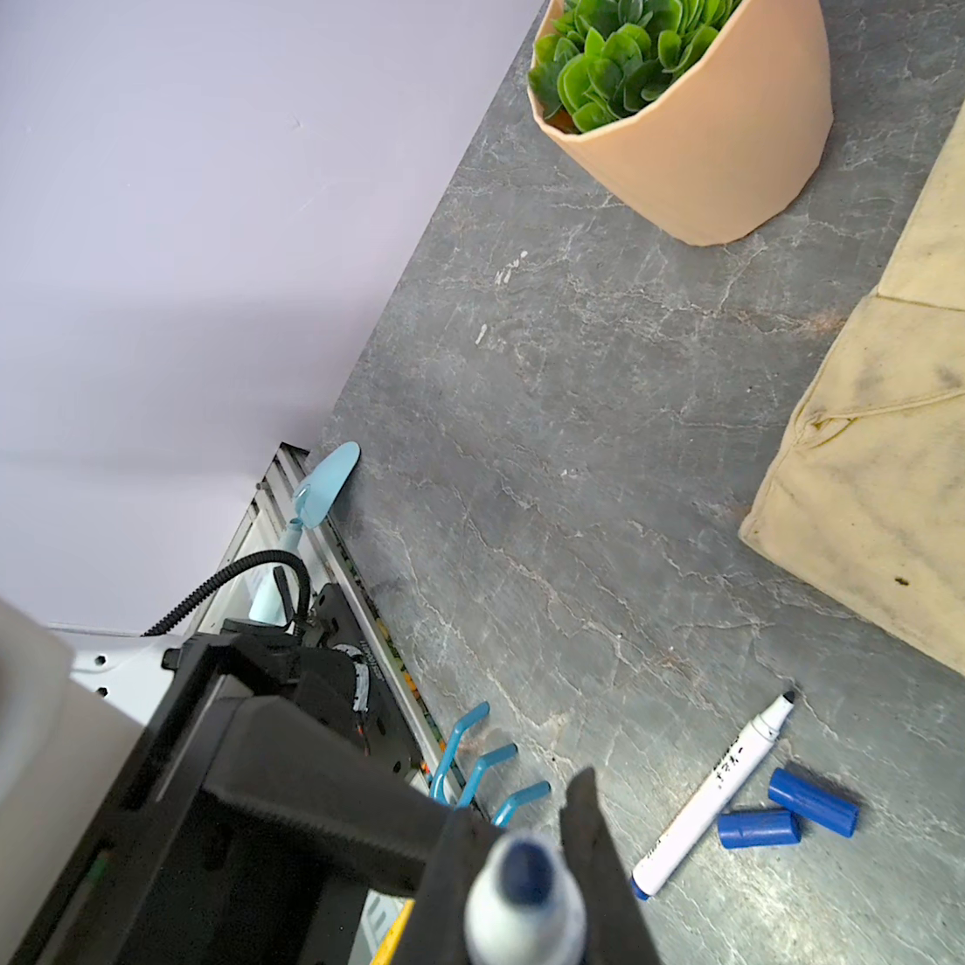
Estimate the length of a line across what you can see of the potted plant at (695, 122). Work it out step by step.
True size ≈ 15.1 cm
Endpoints: (538, 122), (830, 122)
Size in the image = 830 - 538 = 292 px
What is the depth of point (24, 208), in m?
0.470
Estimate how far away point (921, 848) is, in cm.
23.5
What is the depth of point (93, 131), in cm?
46.6
